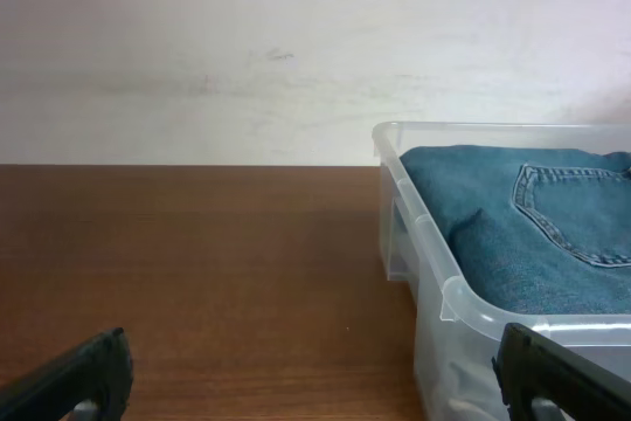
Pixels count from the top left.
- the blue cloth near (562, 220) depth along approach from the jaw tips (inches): 7.4
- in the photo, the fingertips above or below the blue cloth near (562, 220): below
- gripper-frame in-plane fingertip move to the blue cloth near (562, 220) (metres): right: 0.190 and down: 0.063
